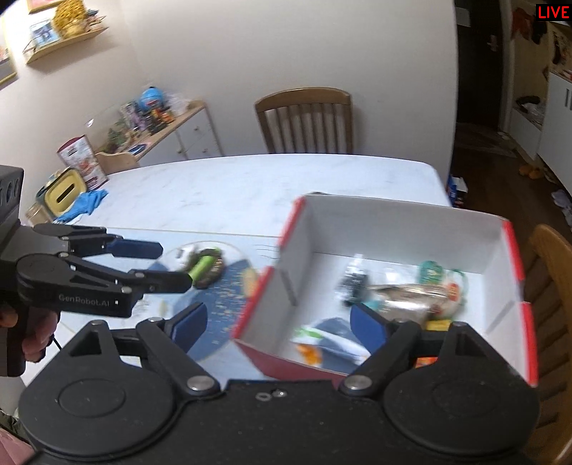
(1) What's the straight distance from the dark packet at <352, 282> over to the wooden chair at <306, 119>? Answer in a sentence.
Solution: The direct distance between the dark packet at <352, 282> and the wooden chair at <306, 119> works out to 109.4 cm.
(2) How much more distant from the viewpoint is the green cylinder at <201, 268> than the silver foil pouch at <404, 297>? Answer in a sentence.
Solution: From the viewpoint, the green cylinder at <201, 268> is farther than the silver foil pouch at <404, 297> by approximately 15.6 cm.
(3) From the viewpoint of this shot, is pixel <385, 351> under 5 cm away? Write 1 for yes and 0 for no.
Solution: 0
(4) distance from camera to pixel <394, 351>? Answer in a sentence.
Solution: Relative to the camera, pixel <394, 351> sits at a depth of 7.1 cm.
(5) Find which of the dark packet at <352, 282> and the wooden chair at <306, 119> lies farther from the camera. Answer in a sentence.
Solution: In this photo, of the dark packet at <352, 282> and the wooden chair at <306, 119>, the more distant one is the wooden chair.
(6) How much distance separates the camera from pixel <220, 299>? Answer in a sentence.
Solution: From where the picture was taken, pixel <220, 299> is about 39.3 cm away.
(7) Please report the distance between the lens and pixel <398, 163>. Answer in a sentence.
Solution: Relative to the camera, pixel <398, 163> sits at a depth of 55.5 cm.
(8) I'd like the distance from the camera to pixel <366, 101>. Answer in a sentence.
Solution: Relative to the camera, pixel <366, 101> sits at a depth of 108.1 cm.
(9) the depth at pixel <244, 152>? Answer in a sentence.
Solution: Relative to the camera, pixel <244, 152> sits at a depth of 148.3 cm.
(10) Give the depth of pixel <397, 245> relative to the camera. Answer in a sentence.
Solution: From the lens, pixel <397, 245> is about 34.6 cm away.
